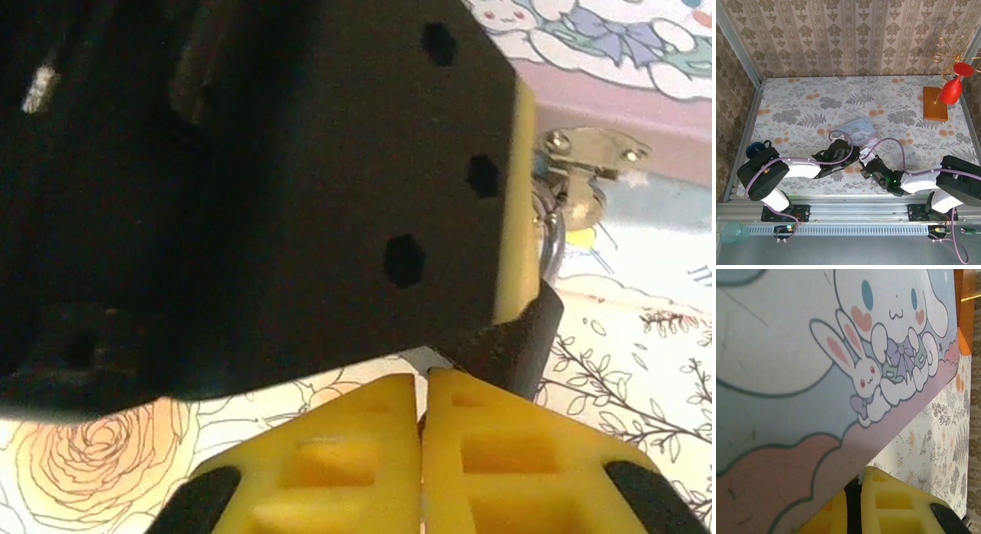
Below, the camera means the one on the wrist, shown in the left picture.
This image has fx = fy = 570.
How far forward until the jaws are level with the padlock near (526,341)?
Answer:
The padlock near (526,341) is 1.2 cm ahead.
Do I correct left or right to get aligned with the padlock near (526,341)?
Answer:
From what I can see, right.
